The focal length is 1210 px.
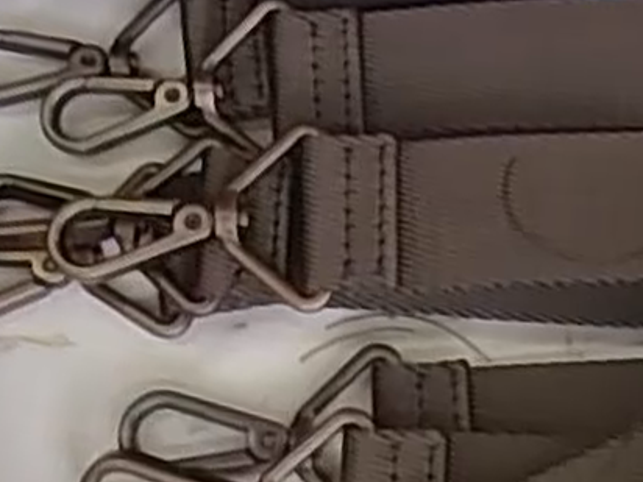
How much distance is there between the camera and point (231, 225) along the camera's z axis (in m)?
0.267

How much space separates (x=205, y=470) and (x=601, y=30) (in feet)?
0.448

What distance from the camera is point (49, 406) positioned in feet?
0.920

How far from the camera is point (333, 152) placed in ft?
0.884

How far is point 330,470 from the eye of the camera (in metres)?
0.267

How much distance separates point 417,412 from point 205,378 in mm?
50

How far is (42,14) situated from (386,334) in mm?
119

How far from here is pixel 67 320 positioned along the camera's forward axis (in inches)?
11.22

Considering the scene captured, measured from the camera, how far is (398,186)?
0.267m

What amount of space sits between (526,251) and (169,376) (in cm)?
8.6

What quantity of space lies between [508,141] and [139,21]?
0.329ft

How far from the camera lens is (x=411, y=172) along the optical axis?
0.885 ft

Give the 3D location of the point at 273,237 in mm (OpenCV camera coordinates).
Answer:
(-11, -1, 275)

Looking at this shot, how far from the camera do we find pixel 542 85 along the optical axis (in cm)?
28.1

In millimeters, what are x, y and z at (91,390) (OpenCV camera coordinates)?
(-52, 34, 280)

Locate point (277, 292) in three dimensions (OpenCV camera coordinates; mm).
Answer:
(-10, 11, 265)

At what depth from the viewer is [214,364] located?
281 mm
